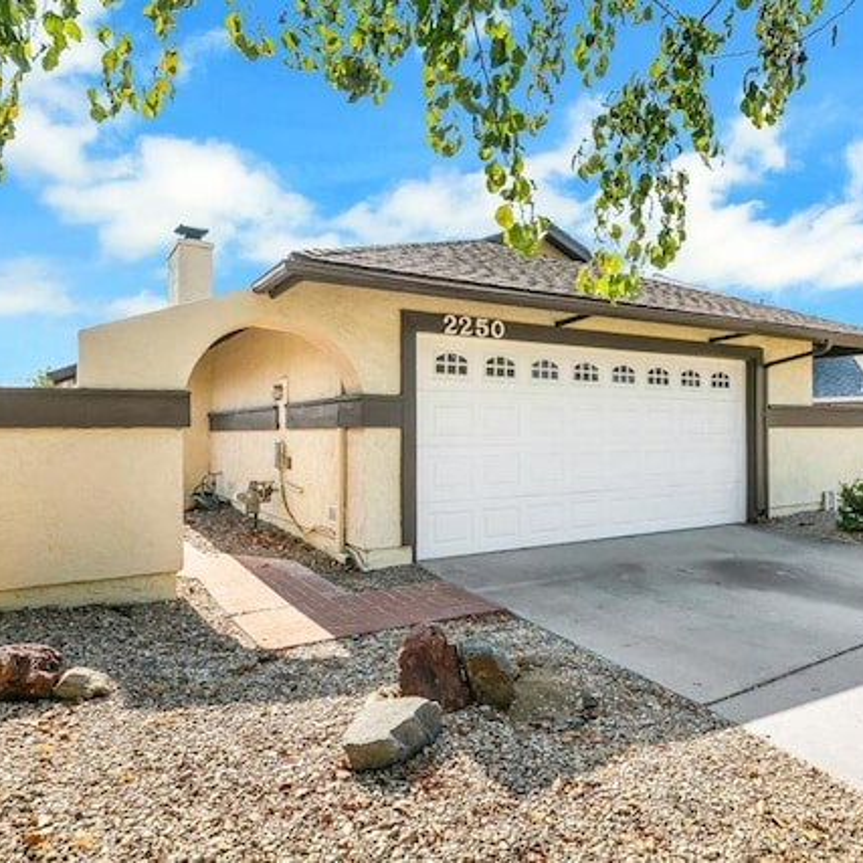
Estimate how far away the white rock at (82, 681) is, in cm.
371.3
